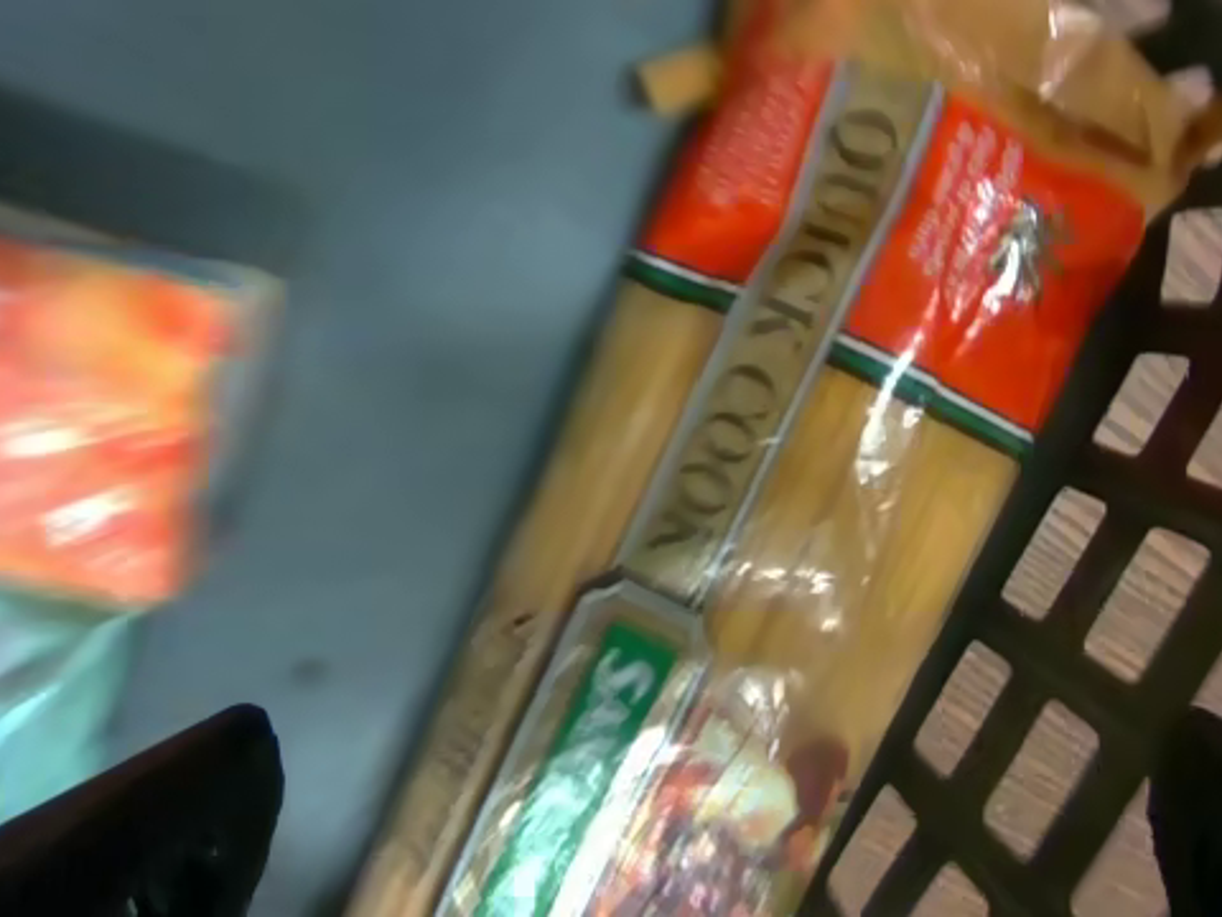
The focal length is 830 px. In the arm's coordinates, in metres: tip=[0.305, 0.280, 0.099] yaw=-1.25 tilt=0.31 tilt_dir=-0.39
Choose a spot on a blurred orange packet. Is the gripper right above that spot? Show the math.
Blurred orange packet: pixel (36, 406)
Spot straight below the gripper: (635, 593)
Error right in the image ≈ -0.088 m
Error up in the image ≈ 0.034 m
Image right, in the arm's axes = (cos(yaw), sin(yaw)) = (cos(-1.25), sin(-1.25)) = (0.315, -0.949)
Image up, in the arm's axes = (-sin(yaw), cos(yaw)) = (0.949, 0.315)
Move = error right × image right + error up × image up = -0.088 × (0.315, -0.949) + 0.034 × (0.949, 0.315) = (0.005, 0.094) m
Goal = tip + move = (0.305, 0.280) + (0.005, 0.094) = (0.310, 0.374) m
Distance to move = √(0.005² + 0.094²) = 0.094 m
Lined up (within 0.02 m)? 0.094 ≥ 0.02, so no
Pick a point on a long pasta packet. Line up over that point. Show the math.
Long pasta packet: pixel (749, 485)
Spot straight below the gripper: (635, 593)
Error right in the image ≈ 0.019 m
Error up in the image ≈ 0.019 m
Image right, in the arm's axes = (cos(yaw), sin(yaw)) = (cos(-1.25), sin(-1.25)) = (0.315, -0.949)
Image up, in the arm's axes = (-sin(yaw), cos(yaw)) = (0.949, 0.315)
Move = error right × image right + error up × image up = 0.019 × (0.315, -0.949) + 0.019 × (0.949, 0.315) = (0.024, -0.012) m
Goal = tip + move = (0.305, 0.280) + (0.024, -0.012) = (0.329, 0.268) m
Distance to move = √(0.024² + (-0.012)²) = 0.027 m
Lined up before the move (within 0.02 m)? 0.027 ≥ 0.02, so no
